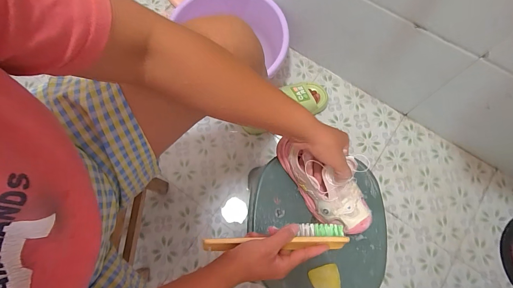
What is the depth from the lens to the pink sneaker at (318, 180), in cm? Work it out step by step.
Opposite edges: (277, 158), (371, 214)
Physical size parallel to the image plane ≈ 18.8 cm
Apparent size = √((371 − 277)² + (214 − 158)²) = 109 px
Focal length ≈ 260 px
Depth = focal length × physical size / apparent size = 260 × 18.8 / 109 = 44.8 cm
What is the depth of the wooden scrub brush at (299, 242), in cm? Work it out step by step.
Opposite edges: (203, 240), (348, 237)
Physical size parallel to the image plane ≈ 21.5 cm
Apparent size = √((348 − 203)² + (240 − 237)²) = 145 px
Depth = focal length × physical size / apparent size = 260 × 21.5 / 145 = 38.6 cm
